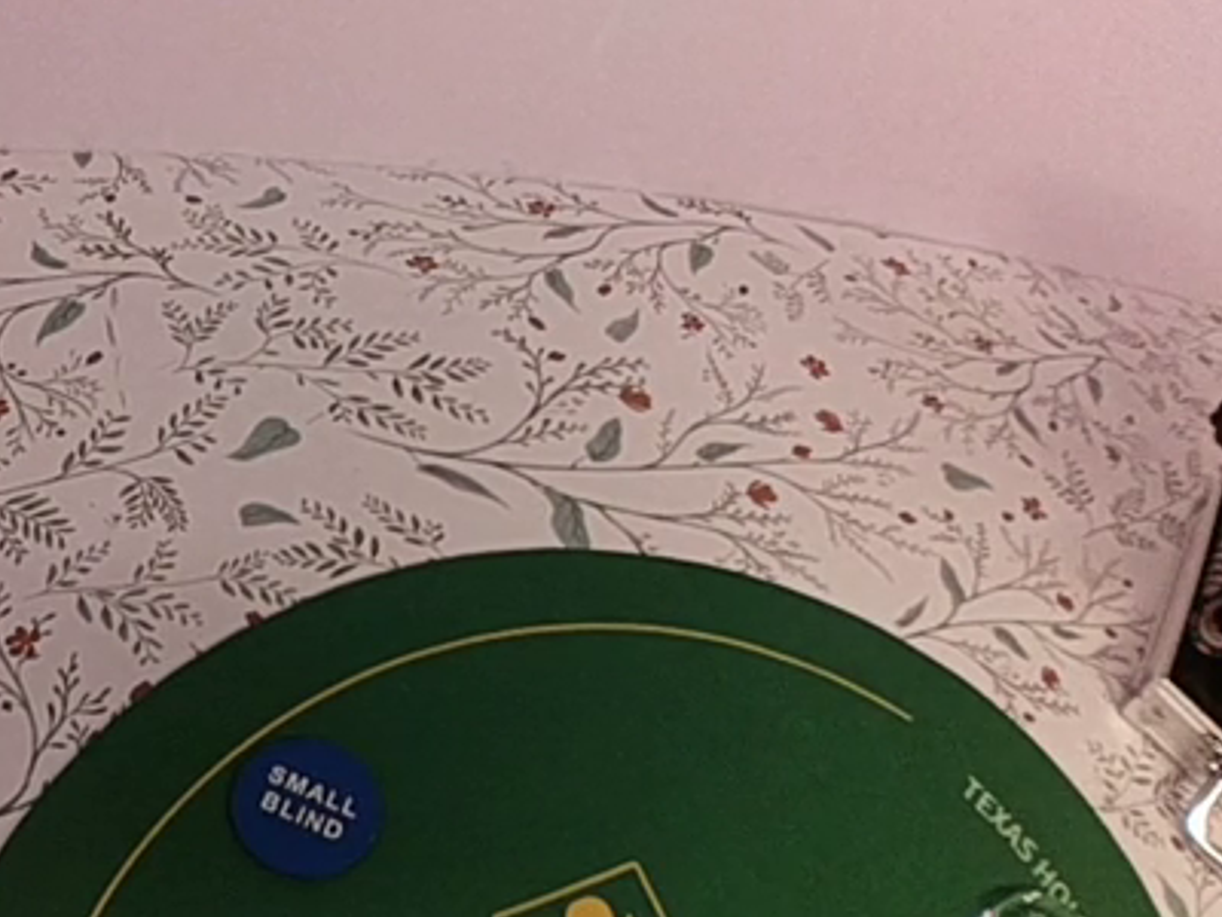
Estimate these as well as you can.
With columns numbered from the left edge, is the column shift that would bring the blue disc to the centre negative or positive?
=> Positive
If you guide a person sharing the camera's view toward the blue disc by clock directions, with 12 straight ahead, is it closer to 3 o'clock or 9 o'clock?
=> 9 o'clock
